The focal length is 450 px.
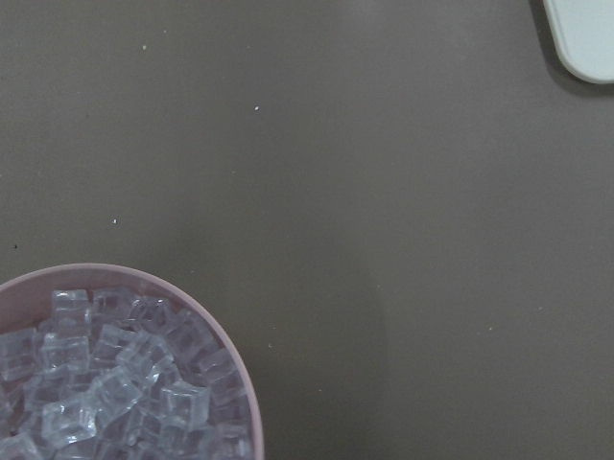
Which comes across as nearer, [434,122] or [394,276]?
[394,276]

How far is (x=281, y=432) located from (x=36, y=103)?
1.116 ft

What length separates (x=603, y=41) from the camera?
0.39 m

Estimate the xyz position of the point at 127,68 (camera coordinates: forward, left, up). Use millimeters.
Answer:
(390, 158, 144)

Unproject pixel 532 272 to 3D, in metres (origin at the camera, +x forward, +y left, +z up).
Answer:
(0.343, -0.173, -0.031)

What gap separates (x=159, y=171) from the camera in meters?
0.37

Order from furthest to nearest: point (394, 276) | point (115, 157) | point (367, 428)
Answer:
point (115, 157) > point (394, 276) > point (367, 428)

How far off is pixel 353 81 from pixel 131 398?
0.29m

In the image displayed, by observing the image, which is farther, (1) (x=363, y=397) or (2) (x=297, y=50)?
(2) (x=297, y=50)

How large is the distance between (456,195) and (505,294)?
8.5 centimetres

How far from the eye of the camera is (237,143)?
37.2cm

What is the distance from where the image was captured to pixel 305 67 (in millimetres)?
387

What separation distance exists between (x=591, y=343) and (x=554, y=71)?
22.7 cm

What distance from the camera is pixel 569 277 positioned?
342 mm

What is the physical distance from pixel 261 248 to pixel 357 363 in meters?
0.11

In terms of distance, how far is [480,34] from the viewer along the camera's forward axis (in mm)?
392

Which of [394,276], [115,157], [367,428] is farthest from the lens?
[115,157]

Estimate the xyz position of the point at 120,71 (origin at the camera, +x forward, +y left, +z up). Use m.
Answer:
(0.390, 0.163, 0.141)

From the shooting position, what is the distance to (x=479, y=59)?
38.6cm

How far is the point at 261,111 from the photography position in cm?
37.8

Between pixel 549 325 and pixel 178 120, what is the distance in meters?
0.34

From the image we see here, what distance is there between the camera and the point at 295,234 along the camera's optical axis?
35.3 centimetres
